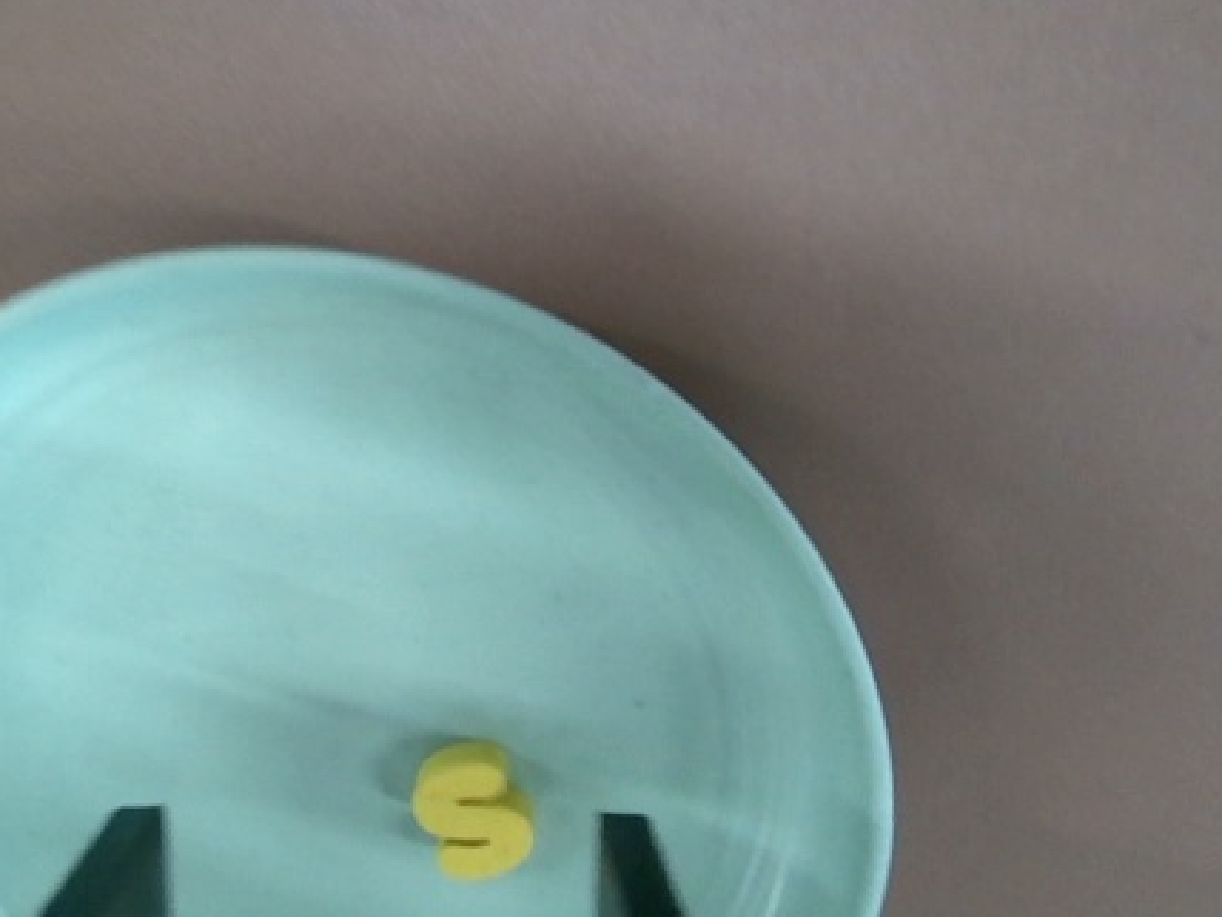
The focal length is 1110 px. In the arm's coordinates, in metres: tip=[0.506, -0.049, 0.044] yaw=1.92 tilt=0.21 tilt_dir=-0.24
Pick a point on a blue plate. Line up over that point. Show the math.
Blue plate: pixel (215, 533)
Spot straight below the gripper: (428, 714)
Gap right in the picture: about -0.038 m
Gap up in the picture: about 0.035 m
Picture right, in the arm's axes = (cos(yaw), sin(yaw)) = (cos(1.92), sin(1.92)) = (-0.342, 0.940)
Picture up, in the arm's axes = (-sin(yaw), cos(yaw)) = (-0.940, -0.342)
Move = gap right * picture right + gap up * picture up = -0.038 * (-0.342, 0.940) + 0.035 * (-0.940, -0.342) = (-0.020, -0.048) m
Goal = tip + move = (0.506, -0.049) + (-0.020, -0.048) = (0.486, -0.097) m
Length of the move = sqrt((-0.020)^2 + (-0.048)^2) = 0.052 m
Already lined up (within 0.02 m)? 0.052 >= 0.02, so no
